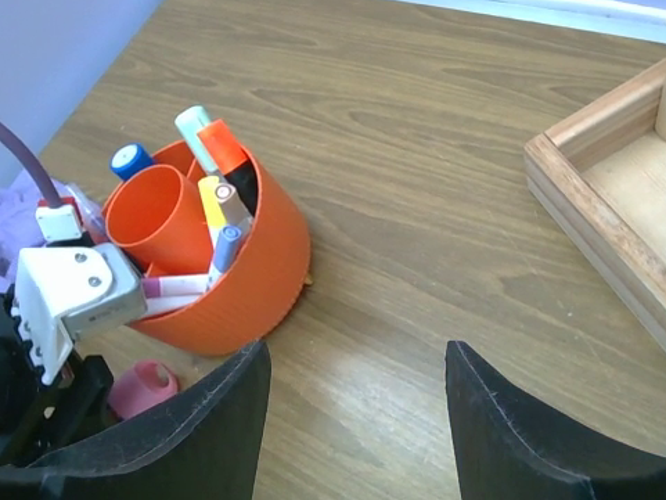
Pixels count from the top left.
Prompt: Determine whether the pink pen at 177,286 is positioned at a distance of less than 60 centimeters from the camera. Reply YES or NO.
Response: YES

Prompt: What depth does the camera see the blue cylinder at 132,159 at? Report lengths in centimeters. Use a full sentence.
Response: The estimated depth of the blue cylinder at 132,159 from the camera is 40.0 centimeters.

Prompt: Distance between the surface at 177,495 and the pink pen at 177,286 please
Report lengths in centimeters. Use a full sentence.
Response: Going straight from the surface at 177,495 to the pink pen at 177,286 covers 29.2 centimeters.

